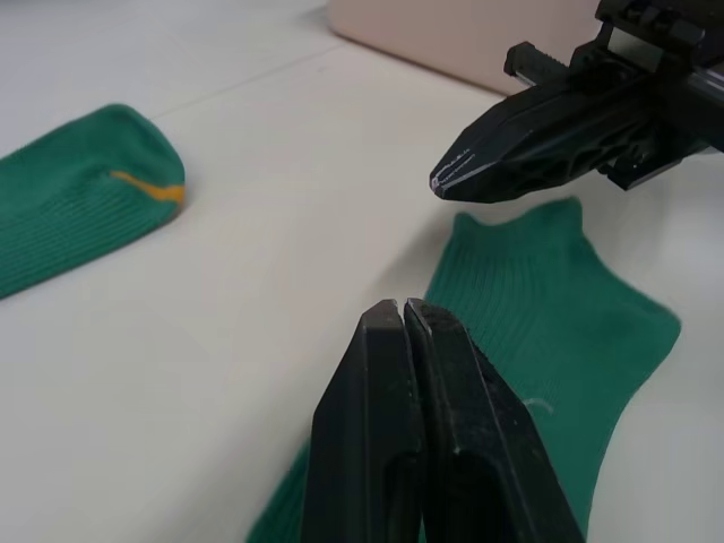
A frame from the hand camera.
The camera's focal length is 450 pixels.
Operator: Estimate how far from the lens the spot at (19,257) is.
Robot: About 17.1 centimeters
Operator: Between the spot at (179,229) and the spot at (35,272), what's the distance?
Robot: About 5.5 centimeters
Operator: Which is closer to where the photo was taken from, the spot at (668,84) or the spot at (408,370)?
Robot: The spot at (408,370)
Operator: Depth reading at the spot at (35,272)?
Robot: About 17.0 centimeters
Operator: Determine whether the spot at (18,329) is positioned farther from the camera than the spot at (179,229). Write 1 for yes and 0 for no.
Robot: 0
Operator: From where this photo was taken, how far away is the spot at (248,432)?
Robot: About 13.2 centimeters
